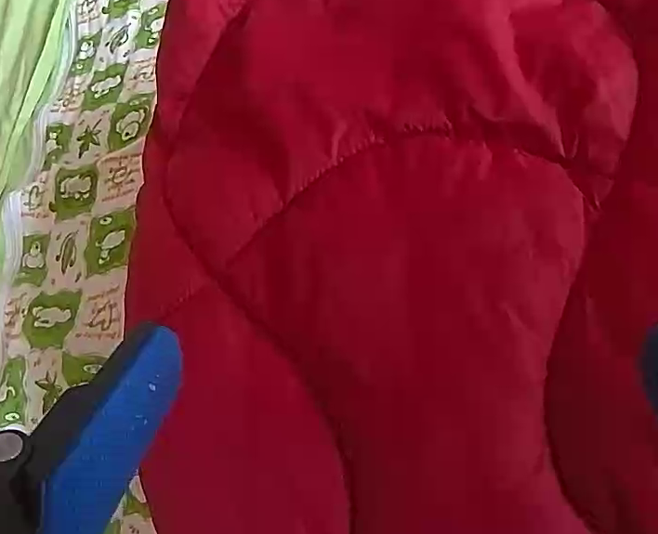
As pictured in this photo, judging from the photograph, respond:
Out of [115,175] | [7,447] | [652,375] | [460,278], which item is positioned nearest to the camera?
[7,447]

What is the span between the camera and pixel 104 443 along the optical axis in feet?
0.29

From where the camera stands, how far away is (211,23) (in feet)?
0.83

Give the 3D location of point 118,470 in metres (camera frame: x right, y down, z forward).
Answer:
(-0.037, 0.036, 0.091)

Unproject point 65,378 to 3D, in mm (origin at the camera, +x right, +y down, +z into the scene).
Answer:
(-154, 70, 307)

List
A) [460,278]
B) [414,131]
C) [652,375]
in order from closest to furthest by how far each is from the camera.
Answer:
[652,375], [460,278], [414,131]

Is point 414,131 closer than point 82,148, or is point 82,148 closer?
point 414,131

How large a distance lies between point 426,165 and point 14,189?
13.31 inches

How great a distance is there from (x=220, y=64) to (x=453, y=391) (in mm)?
174

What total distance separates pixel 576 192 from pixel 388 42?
0.10m

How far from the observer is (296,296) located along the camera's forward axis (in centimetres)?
18.9

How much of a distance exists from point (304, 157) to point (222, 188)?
3.6 cm

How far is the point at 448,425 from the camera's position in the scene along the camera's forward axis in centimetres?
15.6

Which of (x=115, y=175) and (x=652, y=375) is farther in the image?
(x=115, y=175)

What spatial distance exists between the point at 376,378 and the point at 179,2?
208 millimetres

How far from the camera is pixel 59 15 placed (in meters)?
0.44

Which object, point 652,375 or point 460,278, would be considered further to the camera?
point 460,278

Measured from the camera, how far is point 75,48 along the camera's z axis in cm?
43.9

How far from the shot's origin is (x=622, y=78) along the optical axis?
0.17 m

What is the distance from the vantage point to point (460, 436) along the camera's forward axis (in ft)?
0.51

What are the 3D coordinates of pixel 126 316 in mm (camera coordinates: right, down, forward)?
(-80, 21, 217)

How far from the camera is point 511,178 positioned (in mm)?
175

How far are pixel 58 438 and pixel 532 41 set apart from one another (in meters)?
0.19
